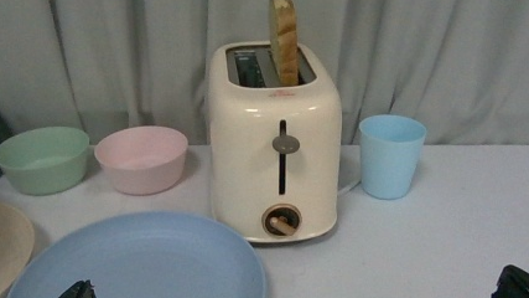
Pushing it away from the image centre, which direction does the light blue cup go: right or left?
right
In a selfie-style mirrored version of this photo, is the light blue cup on the right side?
no
